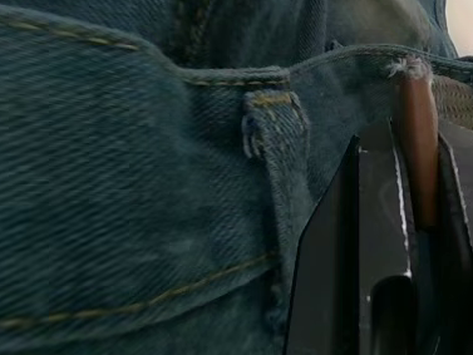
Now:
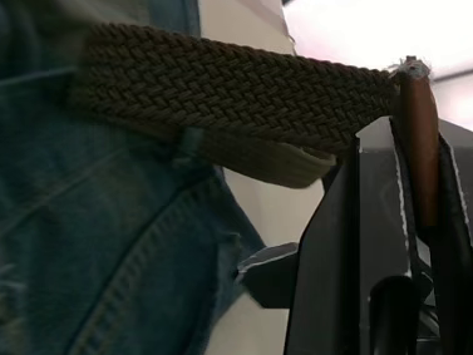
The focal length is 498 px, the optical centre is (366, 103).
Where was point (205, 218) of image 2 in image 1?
hidden
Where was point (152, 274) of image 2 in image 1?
hidden
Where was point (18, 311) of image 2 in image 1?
hidden
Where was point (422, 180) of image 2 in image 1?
on the gripper
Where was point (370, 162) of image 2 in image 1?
on the gripper
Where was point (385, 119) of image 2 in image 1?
on the gripper
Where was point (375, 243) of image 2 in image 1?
on the gripper
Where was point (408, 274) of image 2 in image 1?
on the gripper
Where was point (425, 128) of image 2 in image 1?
on the gripper
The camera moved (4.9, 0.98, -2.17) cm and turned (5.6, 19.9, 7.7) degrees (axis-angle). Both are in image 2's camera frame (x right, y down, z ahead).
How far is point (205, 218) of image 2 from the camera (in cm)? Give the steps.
Match in image 1: hidden, so can't triangulate
Estimated depth ~ 28.0 cm
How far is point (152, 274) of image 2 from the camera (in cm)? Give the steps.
Match in image 1: hidden, so can't triangulate
Estimated depth ~ 21.6 cm
